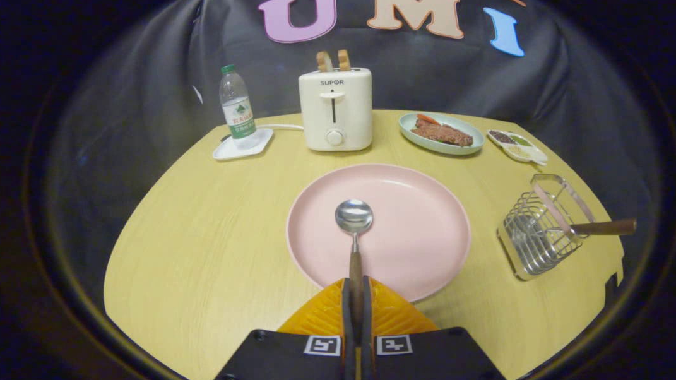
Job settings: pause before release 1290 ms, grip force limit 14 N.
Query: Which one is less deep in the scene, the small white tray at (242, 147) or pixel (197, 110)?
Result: the small white tray at (242, 147)
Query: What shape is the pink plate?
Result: Round
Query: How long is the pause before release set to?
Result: 1290 ms
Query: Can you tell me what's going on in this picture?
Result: A gripper holds a spoon over a pink plate on a light wooden table, with a white toaster, a bottle, a dish of food and a wire basket around it.
